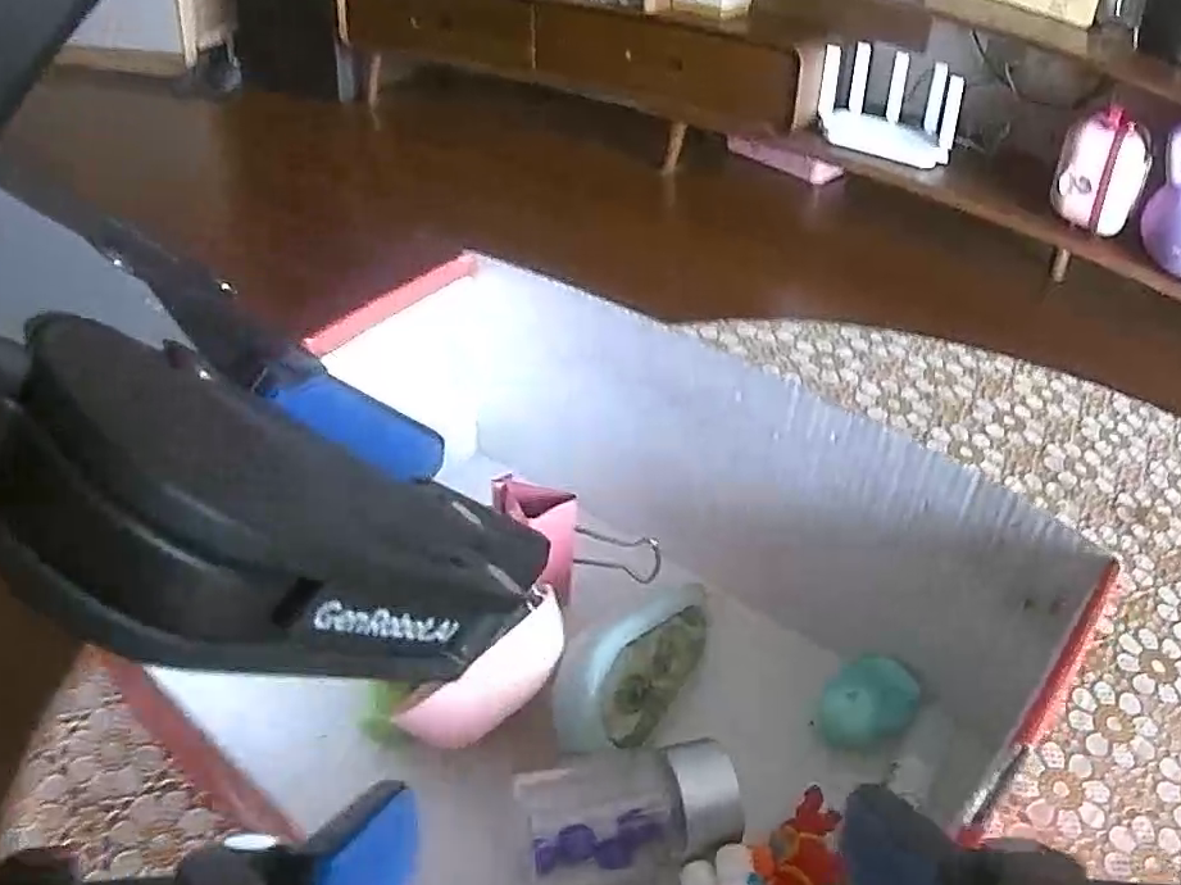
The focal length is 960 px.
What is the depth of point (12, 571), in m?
0.090
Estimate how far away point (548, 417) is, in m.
0.407
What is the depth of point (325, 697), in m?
0.351
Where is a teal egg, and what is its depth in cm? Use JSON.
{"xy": [872, 700], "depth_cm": 33.9}
